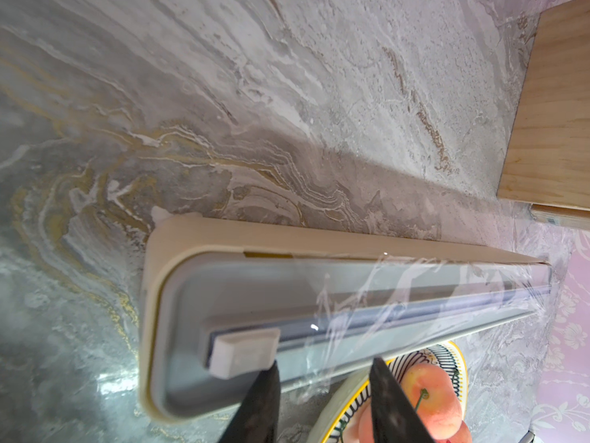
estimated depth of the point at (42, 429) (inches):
4.8
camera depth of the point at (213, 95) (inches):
5.1
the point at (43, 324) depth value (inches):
4.6
